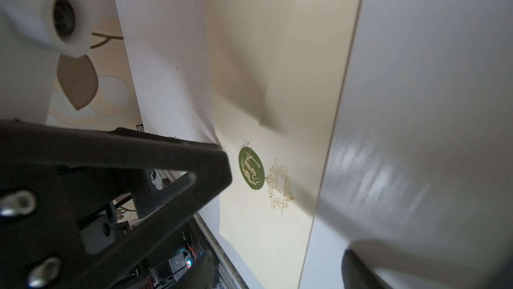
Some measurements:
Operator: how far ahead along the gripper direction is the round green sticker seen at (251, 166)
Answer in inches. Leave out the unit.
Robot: 2.3
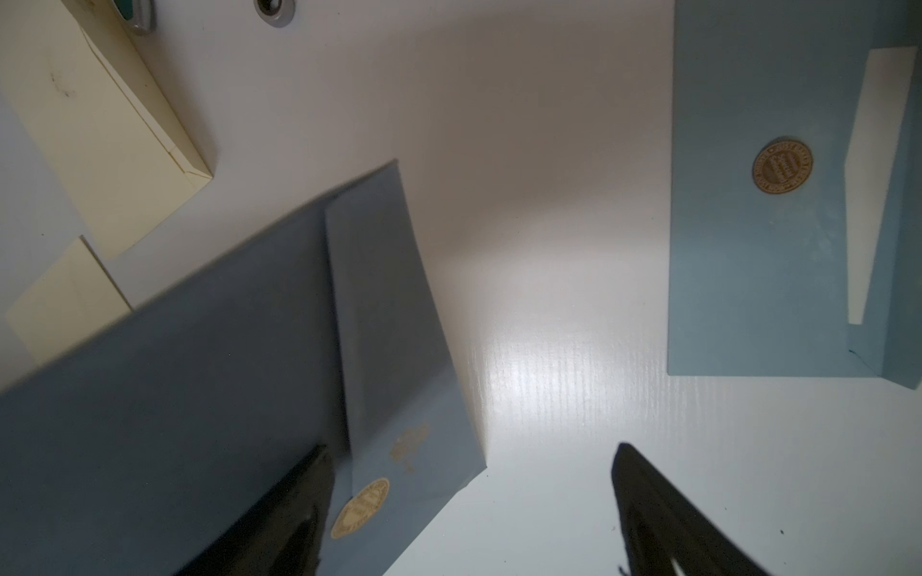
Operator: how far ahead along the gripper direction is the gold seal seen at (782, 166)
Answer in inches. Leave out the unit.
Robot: 4.9
